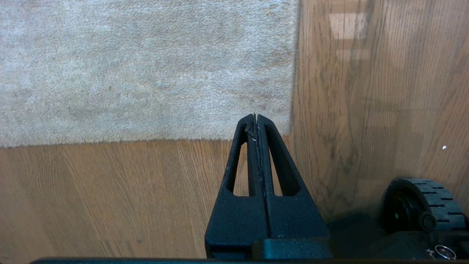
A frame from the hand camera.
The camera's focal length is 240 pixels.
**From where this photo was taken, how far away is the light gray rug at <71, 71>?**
439 mm.

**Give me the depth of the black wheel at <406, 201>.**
445 mm.

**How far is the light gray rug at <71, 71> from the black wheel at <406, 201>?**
673 mm.

